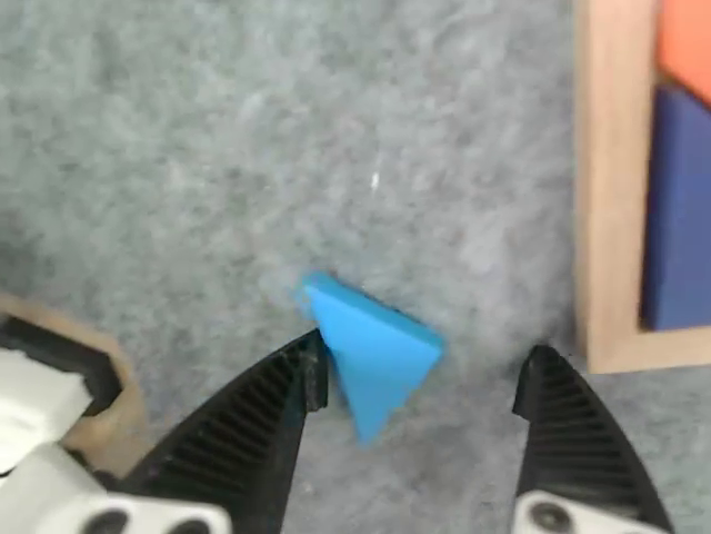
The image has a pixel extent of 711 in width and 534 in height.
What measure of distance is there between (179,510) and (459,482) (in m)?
0.09

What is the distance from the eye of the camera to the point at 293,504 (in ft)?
0.49

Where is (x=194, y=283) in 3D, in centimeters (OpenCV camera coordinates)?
(-3.5, 0.5, 11.4)

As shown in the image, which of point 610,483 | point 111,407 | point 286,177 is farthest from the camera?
point 111,407

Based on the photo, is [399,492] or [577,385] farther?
[399,492]

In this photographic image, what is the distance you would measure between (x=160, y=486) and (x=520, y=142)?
86 mm

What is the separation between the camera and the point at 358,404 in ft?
0.39

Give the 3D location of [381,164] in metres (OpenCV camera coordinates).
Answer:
(0.006, -0.019, 0.098)

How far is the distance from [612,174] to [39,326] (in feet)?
0.43

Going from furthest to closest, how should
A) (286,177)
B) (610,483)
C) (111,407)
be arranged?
(111,407), (286,177), (610,483)

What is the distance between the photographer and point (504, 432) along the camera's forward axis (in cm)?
13.0

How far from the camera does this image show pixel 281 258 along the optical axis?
0.11 meters

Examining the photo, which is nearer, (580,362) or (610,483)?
(610,483)

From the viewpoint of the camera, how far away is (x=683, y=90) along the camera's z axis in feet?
0.27

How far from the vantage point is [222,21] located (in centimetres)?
8.8

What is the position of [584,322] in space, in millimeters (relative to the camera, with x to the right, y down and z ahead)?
(49, 13, 106)

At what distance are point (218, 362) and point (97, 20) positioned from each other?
7.7 cm

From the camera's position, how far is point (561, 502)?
7.5 cm

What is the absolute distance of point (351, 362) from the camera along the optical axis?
11.3cm

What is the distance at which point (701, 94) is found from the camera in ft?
0.27

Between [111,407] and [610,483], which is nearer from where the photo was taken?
[610,483]

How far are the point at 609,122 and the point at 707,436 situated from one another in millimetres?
94
